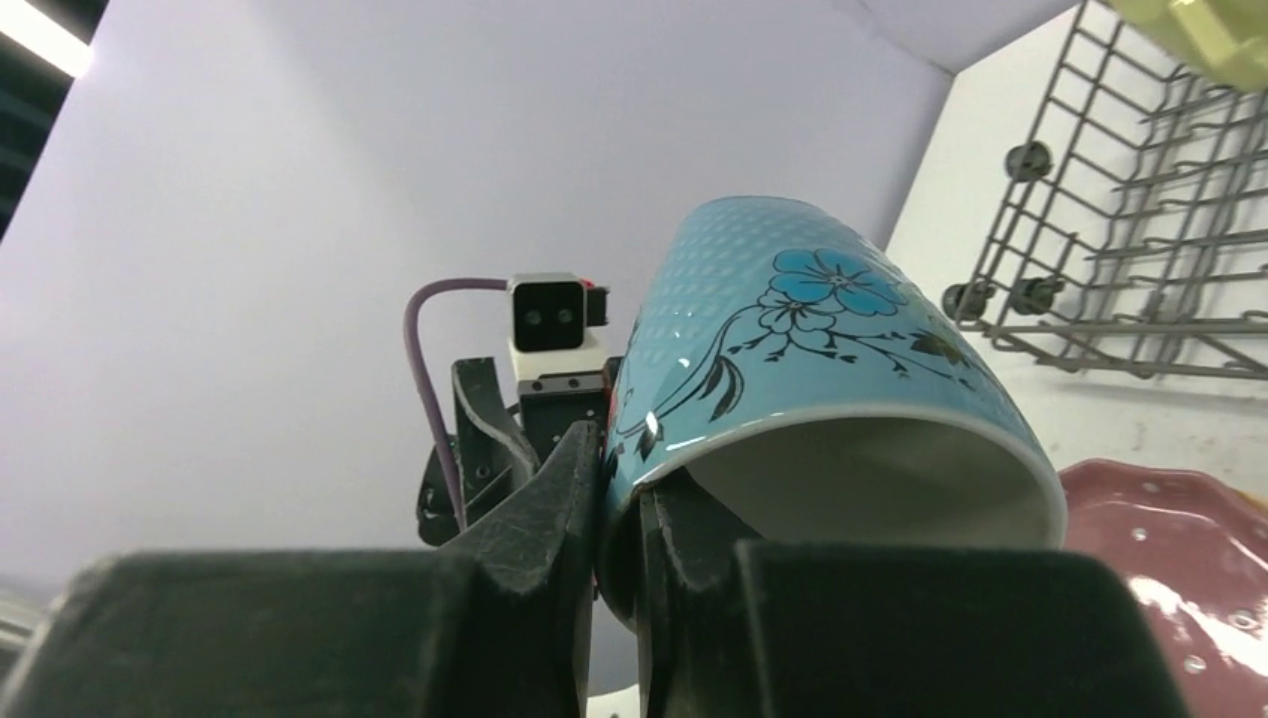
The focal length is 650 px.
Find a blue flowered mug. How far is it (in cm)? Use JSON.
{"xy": [808, 392], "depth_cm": 9.8}
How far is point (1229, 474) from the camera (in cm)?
34.8
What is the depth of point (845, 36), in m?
0.83
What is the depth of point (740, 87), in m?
0.81
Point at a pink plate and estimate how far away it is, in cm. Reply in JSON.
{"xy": [1164, 522], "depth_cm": 32.2}
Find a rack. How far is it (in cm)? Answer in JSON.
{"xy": [1116, 284], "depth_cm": 46.2}
